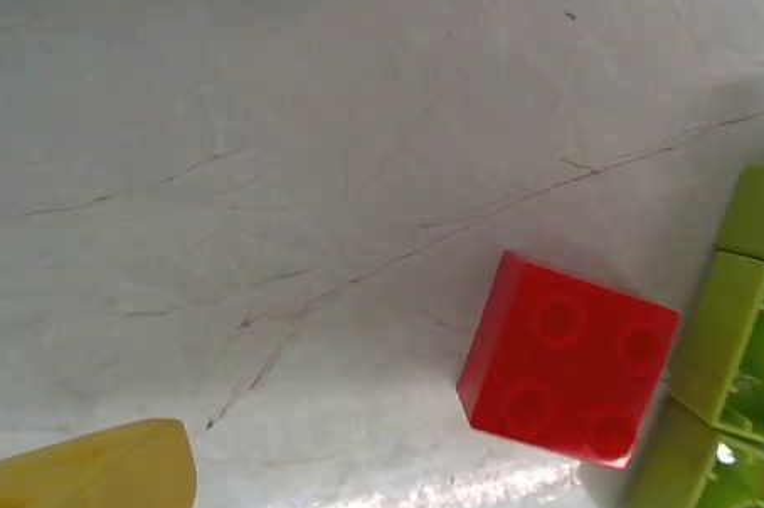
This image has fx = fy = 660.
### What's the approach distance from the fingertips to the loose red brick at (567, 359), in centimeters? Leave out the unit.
2.6

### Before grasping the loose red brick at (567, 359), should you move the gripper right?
Yes

